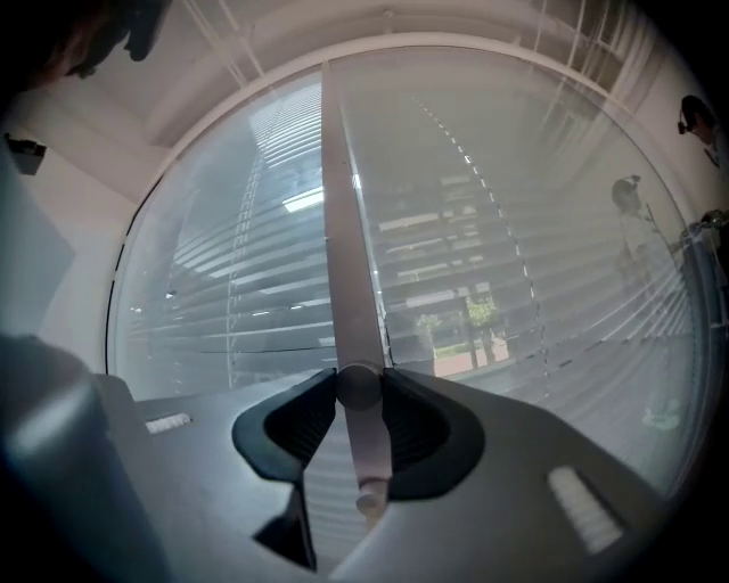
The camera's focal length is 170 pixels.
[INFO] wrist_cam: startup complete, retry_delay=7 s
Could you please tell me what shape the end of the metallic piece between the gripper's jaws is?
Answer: It is round, like a disc.
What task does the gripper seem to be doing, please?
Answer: It seems to be reaching for or gripping a handle on a glass window or door.
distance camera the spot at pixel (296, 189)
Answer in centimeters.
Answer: The camera is 20.6 centimetres from the spot at pixel (296, 189).
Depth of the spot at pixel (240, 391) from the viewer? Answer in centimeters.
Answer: 15.5 centimetres or so.
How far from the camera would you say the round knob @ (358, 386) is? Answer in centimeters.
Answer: The depth is 10.0 centimetres.
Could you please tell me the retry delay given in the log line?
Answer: 7 s
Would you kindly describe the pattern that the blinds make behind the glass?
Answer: The blinds make a pattern of thin, roughly parallel stripes.
